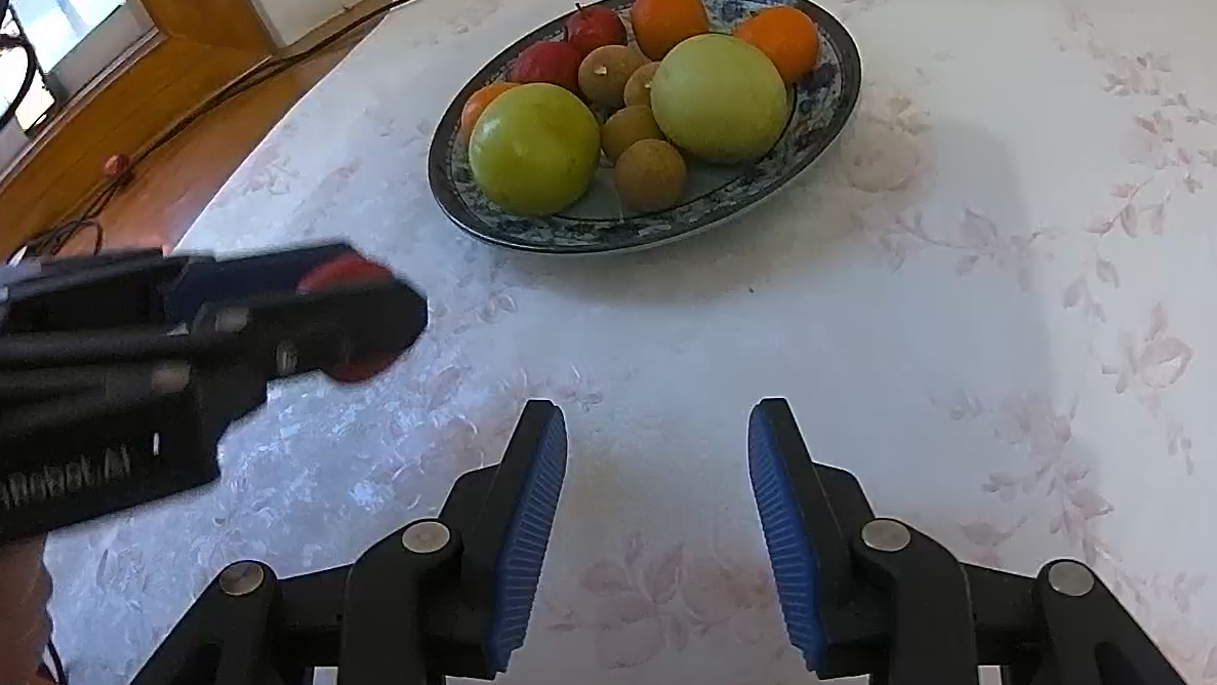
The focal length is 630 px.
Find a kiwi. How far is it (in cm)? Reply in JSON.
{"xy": [650, 174], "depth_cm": 20.0}
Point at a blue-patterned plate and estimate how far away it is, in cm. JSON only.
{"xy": [594, 226], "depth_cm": 21.3}
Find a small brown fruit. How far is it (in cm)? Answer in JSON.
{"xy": [605, 68], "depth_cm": 24.4}
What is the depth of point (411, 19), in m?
0.428
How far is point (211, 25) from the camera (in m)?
0.463
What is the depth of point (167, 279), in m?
0.129
